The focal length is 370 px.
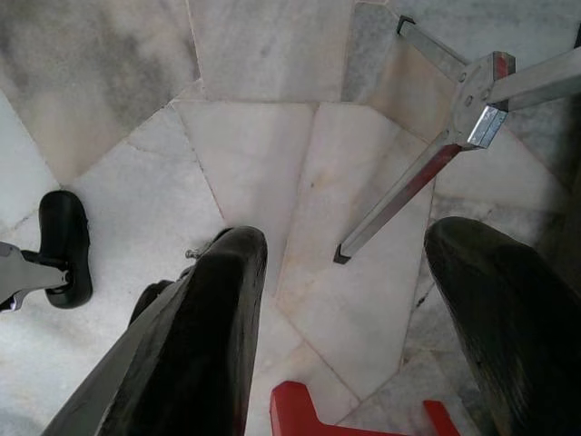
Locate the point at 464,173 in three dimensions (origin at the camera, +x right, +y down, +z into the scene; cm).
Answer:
(31.2, -7.4, 65.9)

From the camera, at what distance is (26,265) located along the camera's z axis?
1.618 feet

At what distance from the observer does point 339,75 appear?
61.3 cm

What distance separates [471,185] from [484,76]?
38.6 cm

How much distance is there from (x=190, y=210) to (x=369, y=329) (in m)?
0.39

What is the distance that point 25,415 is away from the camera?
2.050 ft

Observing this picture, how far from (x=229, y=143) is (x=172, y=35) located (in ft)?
0.62

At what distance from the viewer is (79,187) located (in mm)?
594

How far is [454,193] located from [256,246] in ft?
2.12

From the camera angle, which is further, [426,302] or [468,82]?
[426,302]

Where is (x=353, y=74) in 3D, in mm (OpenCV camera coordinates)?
(105, -237, 614)

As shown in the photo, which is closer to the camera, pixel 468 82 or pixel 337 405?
pixel 468 82

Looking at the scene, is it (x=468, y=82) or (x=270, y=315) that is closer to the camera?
(x=468, y=82)

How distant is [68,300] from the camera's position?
0.58m

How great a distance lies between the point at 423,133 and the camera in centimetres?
63.8

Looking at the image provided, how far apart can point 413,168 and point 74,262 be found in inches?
20.75

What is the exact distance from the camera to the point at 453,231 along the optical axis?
0.299 ft

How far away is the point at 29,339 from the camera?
0.61 metres

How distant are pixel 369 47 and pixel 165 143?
0.38 meters

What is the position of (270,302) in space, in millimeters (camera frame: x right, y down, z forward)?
(-36, 153, 647)

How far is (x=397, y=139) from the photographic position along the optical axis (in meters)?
0.64
